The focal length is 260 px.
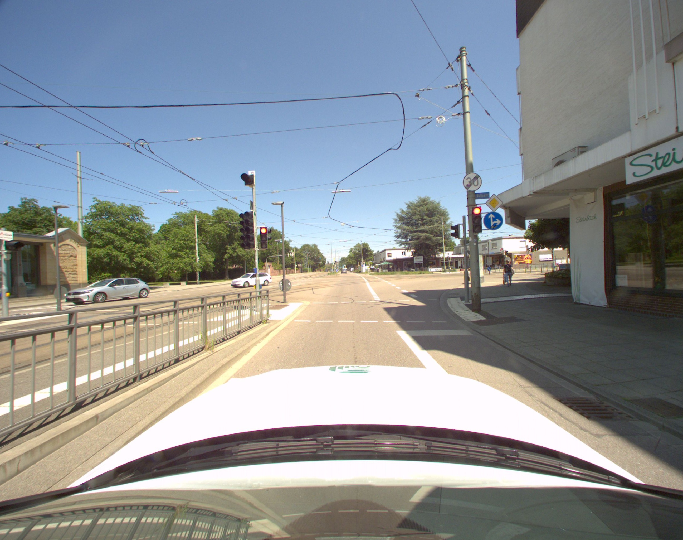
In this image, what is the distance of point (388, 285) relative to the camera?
2216 cm

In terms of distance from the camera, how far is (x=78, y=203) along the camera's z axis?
22.3 metres

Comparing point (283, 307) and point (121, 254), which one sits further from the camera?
point (121, 254)

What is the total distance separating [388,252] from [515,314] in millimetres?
69968

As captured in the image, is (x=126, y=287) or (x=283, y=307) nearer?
(x=283, y=307)

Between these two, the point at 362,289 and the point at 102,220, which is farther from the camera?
the point at 102,220

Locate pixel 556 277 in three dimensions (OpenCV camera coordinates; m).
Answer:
(11.08, 0.48, 13.47)

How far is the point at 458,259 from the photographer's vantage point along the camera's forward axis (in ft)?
232

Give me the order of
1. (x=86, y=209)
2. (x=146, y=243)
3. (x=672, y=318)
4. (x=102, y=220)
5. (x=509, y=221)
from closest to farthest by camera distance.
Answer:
1. (x=672, y=318)
2. (x=509, y=221)
3. (x=86, y=209)
4. (x=102, y=220)
5. (x=146, y=243)

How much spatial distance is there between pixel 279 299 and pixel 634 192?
13606 mm

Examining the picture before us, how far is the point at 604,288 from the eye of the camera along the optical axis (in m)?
7.05

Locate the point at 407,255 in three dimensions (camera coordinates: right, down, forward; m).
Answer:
(18.44, -3.76, 76.55)

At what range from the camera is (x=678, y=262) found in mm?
5796

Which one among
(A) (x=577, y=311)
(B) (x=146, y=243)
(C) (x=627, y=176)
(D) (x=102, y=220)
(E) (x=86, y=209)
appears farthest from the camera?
(B) (x=146, y=243)

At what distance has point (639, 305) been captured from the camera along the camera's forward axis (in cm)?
628

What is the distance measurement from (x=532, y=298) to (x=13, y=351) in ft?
48.3

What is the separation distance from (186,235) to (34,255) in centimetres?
2010

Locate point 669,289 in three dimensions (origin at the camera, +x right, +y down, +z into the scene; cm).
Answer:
(721, 47, 570)

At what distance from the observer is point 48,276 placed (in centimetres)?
1882

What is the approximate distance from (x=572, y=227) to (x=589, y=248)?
841mm

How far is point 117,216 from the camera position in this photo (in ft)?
86.7

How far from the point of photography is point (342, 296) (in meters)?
14.1

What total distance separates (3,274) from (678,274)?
31.9 m
